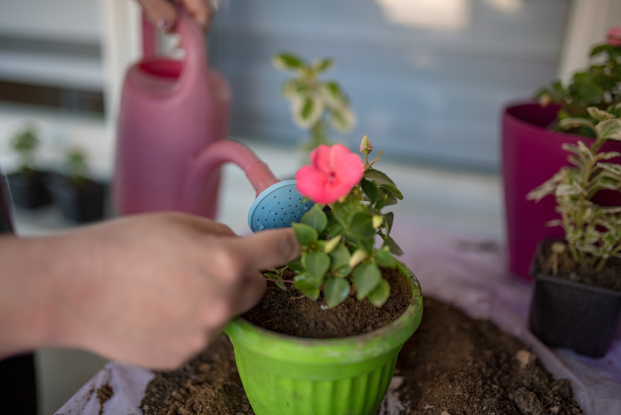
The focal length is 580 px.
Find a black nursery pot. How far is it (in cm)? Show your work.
Location: (79, 198)
Opposite edges: (50, 184), (103, 210)
Size in the image = √((103 − 50)² + (210 − 184)²) = 59 px
Physical size ≈ 10.6 cm
Depth = focal length × physical size ÷ size in the image = 580 × 10.6 ÷ 59 = 104.2 cm
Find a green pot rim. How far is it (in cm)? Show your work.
Location: (332, 345)
Opposite edges: (233, 345), (418, 324)
Size in the image = √((418 − 233)² + (345 − 324)²) = 186 px
Physical size ≈ 12.9 cm
Depth = focal length × physical size ÷ size in the image = 580 × 12.9 ÷ 186 = 40.2 cm
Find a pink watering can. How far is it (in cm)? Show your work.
Location: (187, 140)
Opposite edges: (143, 18), (253, 230)
Size in the image = √((253 − 143)² + (230 − 18)²) = 239 px
Physical size ≈ 28.5 cm
Depth = focal length × physical size ÷ size in the image = 580 × 28.5 ÷ 239 = 69.2 cm
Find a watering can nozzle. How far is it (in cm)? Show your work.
Location: (262, 178)
Opposite edges: (195, 160), (305, 212)
Size in the image = √((305 − 195)² + (212 − 160)²) = 122 px
Physical size ≈ 10.7 cm
Depth = focal length × physical size ÷ size in the image = 580 × 10.7 ÷ 122 = 50.9 cm
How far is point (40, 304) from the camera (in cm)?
35.8
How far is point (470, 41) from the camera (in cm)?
107.1
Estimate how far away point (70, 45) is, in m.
1.23
